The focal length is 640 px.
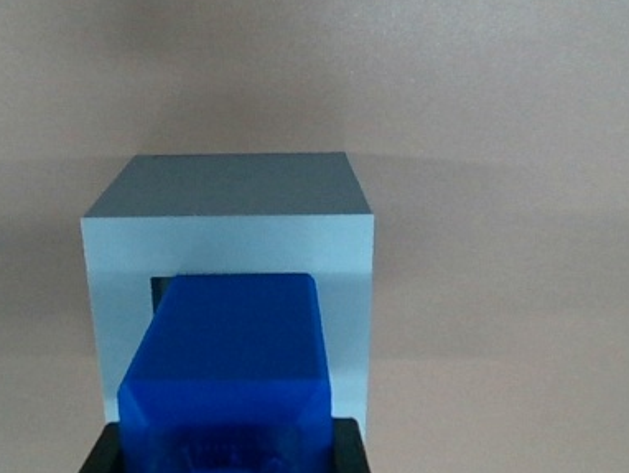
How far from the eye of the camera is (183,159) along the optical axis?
0.856 feet

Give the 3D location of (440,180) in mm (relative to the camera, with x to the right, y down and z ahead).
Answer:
(54, -25, 280)

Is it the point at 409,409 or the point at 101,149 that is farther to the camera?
the point at 409,409

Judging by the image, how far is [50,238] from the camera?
27.6 cm

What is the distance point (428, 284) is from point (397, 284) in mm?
14

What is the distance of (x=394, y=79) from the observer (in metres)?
0.263

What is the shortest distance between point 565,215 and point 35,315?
0.246m

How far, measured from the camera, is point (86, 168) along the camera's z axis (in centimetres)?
26.7

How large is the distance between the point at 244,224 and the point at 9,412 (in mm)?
191

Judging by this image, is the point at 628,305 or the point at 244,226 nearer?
the point at 244,226

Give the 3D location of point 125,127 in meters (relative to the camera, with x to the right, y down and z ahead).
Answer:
(-0.080, -0.046, 0.262)

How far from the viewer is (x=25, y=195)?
269mm

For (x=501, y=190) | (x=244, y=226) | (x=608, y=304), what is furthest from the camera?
(x=608, y=304)

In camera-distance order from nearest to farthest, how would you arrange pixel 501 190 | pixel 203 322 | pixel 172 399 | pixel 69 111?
pixel 172 399
pixel 203 322
pixel 69 111
pixel 501 190

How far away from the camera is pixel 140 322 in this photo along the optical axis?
0.206 m

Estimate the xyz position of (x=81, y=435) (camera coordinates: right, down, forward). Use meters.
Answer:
(-0.116, 0.100, 0.312)

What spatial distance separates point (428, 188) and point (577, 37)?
0.086m

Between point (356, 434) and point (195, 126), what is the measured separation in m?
0.167

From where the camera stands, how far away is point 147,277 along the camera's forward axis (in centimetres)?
20.1

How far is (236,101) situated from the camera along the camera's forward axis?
26.2 centimetres

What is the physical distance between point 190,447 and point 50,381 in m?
0.196

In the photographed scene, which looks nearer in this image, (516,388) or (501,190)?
(501,190)

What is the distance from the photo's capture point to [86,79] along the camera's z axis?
254 millimetres
